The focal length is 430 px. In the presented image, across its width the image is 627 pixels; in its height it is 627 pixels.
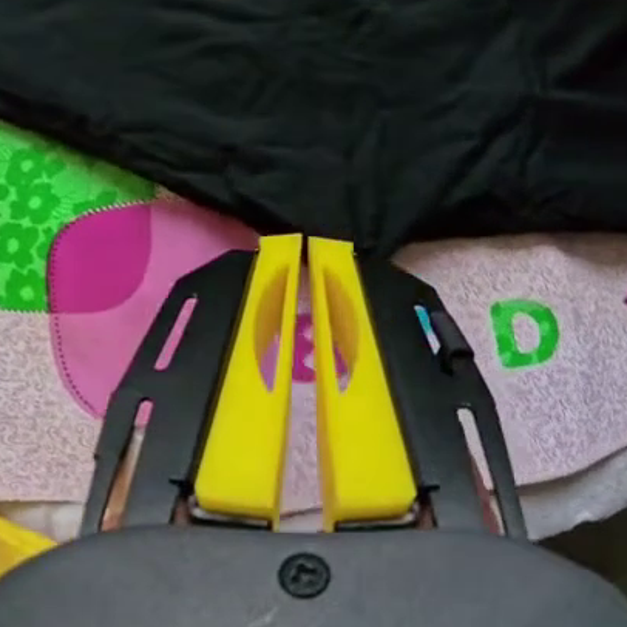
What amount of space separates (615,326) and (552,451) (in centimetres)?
8.5

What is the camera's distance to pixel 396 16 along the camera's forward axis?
0.666 ft

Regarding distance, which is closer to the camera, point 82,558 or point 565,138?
point 82,558

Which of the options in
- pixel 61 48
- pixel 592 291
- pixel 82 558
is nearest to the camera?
pixel 82 558

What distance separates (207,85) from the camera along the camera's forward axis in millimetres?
197

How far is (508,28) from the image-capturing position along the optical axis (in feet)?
0.69

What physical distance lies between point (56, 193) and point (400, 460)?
0.22m

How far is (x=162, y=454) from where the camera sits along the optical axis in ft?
0.22

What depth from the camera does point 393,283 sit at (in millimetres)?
100

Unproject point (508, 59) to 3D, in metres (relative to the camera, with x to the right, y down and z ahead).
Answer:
(0.118, -0.144, 0.210)

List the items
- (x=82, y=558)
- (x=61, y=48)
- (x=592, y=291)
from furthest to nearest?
(x=592, y=291) → (x=61, y=48) → (x=82, y=558)

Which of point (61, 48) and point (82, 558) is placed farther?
point (61, 48)

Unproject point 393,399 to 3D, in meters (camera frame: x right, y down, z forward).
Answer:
(0.014, 0.016, 0.078)

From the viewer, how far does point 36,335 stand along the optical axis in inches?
7.93

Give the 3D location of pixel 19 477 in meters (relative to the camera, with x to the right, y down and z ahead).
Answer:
(-0.159, 0.097, 0.200)

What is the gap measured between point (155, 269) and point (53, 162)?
85 mm

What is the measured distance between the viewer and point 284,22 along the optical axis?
198 mm

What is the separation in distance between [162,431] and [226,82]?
189 mm

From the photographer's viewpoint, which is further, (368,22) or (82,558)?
(368,22)

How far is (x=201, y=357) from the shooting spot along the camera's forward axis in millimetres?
81

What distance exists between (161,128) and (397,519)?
0.20m

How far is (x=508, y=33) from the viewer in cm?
21.0

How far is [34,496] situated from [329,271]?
21.8 centimetres
